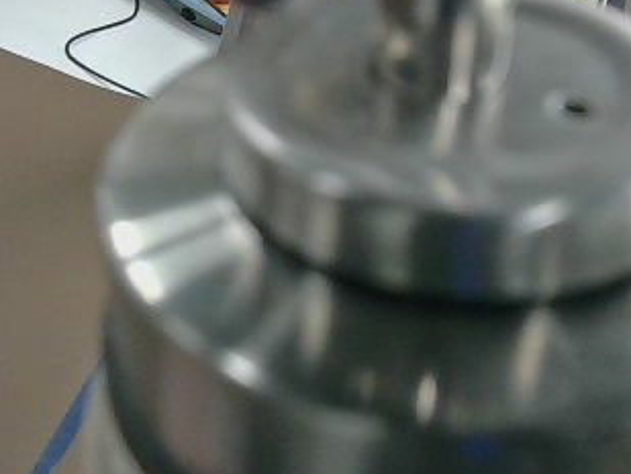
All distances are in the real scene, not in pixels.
Prompt: dist point (x=217, y=346) to point (x=80, y=262)? Roughly is fine.
Response: 18 inches

Prompt: dist point (x=252, y=301) to point (x=431, y=442)? Roughly is fine.
Response: 1 inch

Prompt: dist point (x=621, y=248) to point (x=227, y=360)? Roughly is fine.
Response: 2 inches

Prompt: Would you say point (x=431, y=442) is behind point (x=80, y=262), depth-wise, from the camera's view? Return a boolean.
Response: False

Prompt: What's the camera depth reading for point (x=227, y=360)? Roughly is fine.
Response: 5 inches

Prompt: What depth does the camera see point (x=217, y=346) at? Roughly is fine.
Response: 5 inches

Prompt: Estimate the distance between the camera and point (x=621, y=248). Roughly is fine.
Response: 5 inches

